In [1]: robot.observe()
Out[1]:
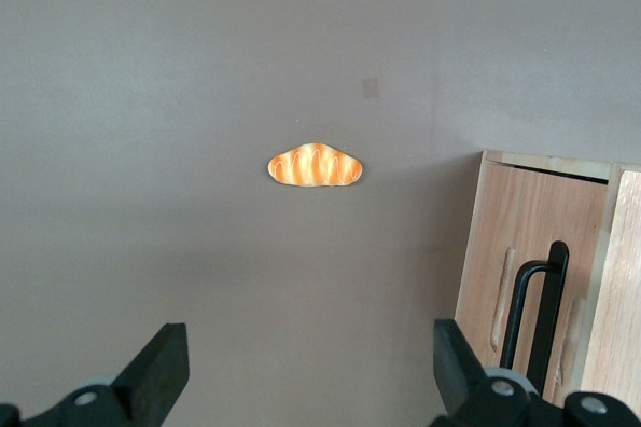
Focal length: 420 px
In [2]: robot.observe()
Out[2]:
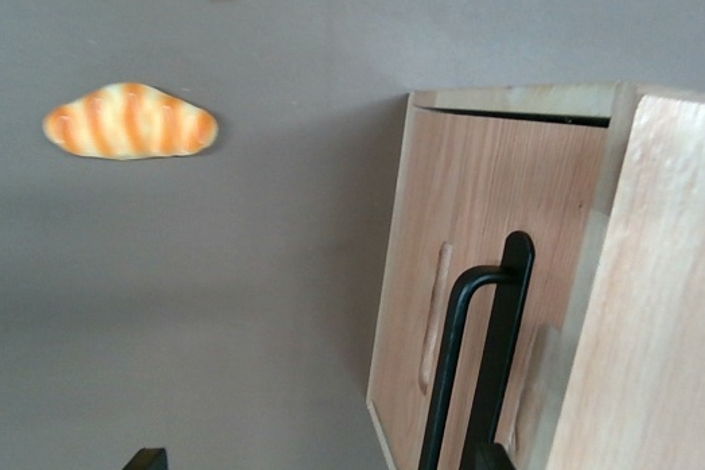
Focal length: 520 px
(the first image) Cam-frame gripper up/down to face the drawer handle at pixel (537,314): Down.
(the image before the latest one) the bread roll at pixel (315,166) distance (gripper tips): 44cm.
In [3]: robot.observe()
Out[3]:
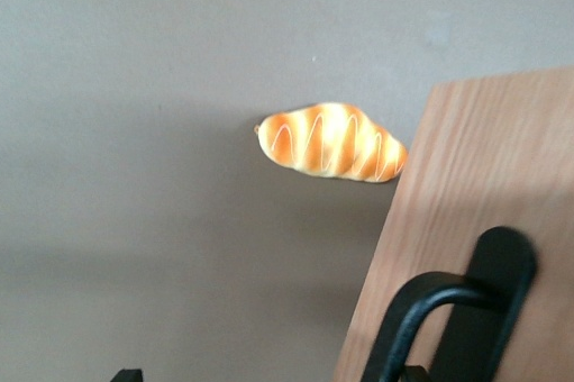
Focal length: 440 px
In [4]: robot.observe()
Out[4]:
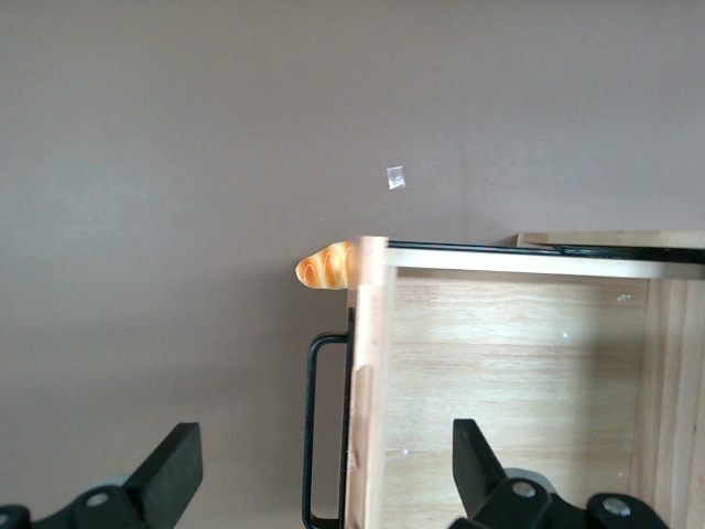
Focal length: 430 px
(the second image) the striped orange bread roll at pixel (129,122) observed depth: 43cm.
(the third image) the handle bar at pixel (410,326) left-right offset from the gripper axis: Right: 5cm.
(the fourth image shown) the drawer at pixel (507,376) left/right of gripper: Right.
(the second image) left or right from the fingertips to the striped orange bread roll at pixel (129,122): Left.
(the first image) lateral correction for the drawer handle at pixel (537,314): Right.
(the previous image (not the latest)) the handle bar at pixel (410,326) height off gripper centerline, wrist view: Up: 2cm.
